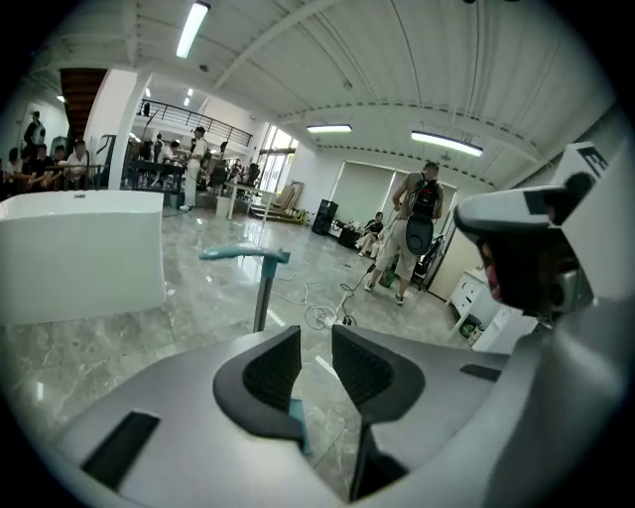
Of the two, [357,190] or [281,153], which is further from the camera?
[281,153]

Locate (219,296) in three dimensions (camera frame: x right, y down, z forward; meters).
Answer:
(-0.732, 0.333, 1.001)

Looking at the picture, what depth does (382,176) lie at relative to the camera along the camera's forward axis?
4032 millimetres

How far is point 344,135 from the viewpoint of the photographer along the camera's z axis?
3.58m

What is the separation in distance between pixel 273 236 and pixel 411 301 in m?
2.74

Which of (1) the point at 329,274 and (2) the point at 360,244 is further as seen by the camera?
(2) the point at 360,244

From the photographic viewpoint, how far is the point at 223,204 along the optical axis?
2.93 meters

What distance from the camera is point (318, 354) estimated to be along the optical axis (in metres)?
0.83

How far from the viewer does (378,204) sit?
4.19 meters

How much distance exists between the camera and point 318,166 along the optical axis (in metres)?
5.10

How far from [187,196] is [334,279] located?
338.8cm

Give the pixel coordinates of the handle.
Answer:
[264,294]

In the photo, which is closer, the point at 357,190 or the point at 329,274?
the point at 329,274

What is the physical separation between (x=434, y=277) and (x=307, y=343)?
11.386 feet

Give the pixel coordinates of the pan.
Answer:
(297, 419)

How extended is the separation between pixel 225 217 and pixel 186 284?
254.0cm

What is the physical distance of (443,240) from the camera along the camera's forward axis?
239.7cm

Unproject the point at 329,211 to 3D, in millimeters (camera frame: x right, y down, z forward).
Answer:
(424, -1283, 4633)

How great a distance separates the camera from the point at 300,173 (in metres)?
5.60
